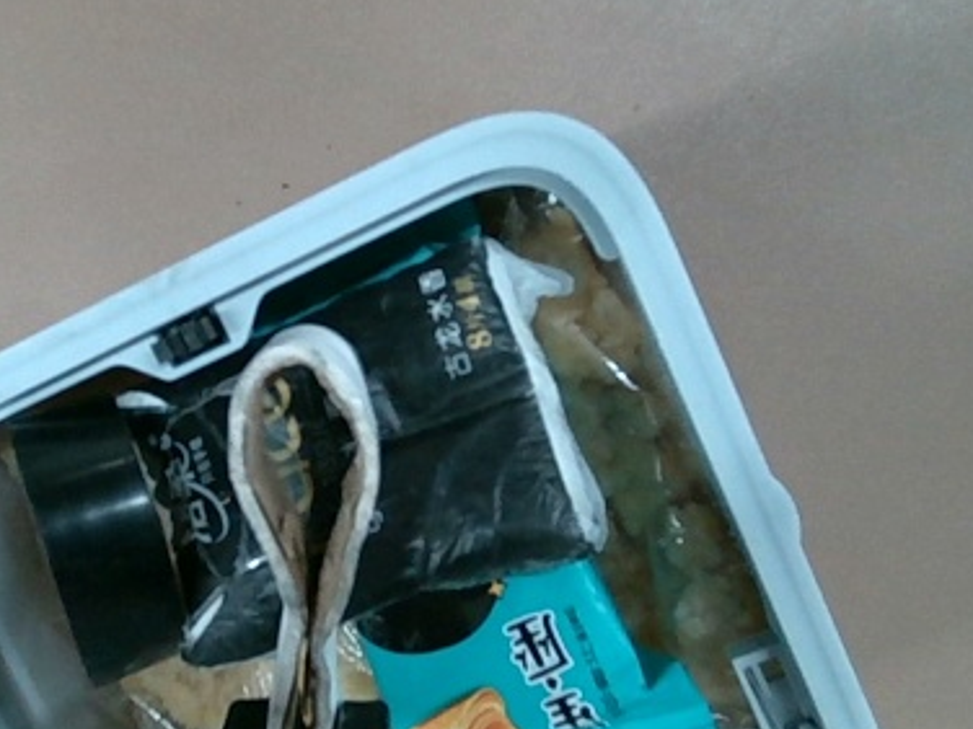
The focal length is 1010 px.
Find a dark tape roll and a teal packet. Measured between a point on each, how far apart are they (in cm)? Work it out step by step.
Dark tape roll: pixel (99, 528), depth ≈ 16.9 cm
Teal packet: pixel (526, 699), depth ≈ 18.0 cm
Offset in the image plane ≈ 8.0 cm
Depth offset = 18.0 - 16.9 = 1.1 cm
Distance = sqrt(offset in the image plane^2 + depth offset^2) = sqrt(8.0^2 + 1.1^2) = 8.1 cm
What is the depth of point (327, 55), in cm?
26.6
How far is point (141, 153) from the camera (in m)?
0.275
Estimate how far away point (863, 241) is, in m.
0.261
